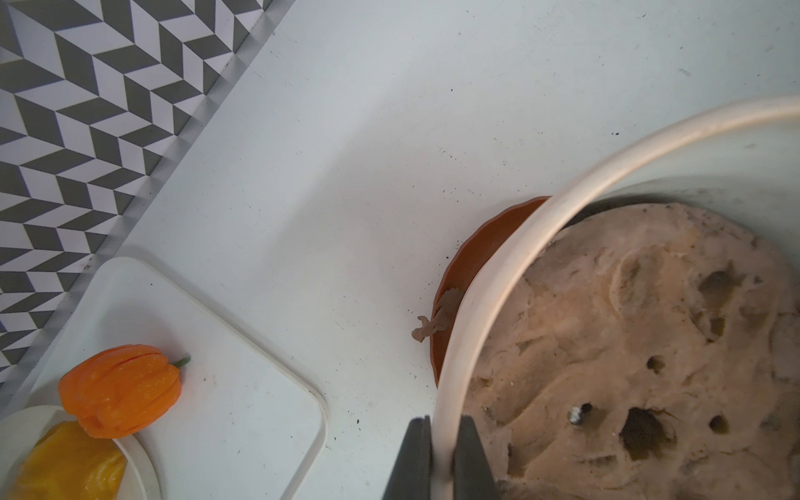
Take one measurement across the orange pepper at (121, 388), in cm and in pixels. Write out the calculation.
Physical size ≈ 6.4 cm
Opposite edges: (99, 353), (145, 427)
Size in pixels = sqrt((145 - 99)^2 + (427 - 353)^2) = 87 px
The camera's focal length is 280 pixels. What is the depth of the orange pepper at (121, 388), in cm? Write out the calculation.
Depth = focal length * physical size / size in pixels = 280 * 6.4 / 87 = 20.6 cm
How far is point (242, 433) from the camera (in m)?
0.245
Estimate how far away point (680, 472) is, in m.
0.109
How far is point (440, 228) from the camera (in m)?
0.227
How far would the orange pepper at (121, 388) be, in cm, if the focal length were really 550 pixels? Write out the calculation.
Depth = focal length * physical size / size in pixels = 550 * 6.4 / 87 = 40.5 cm
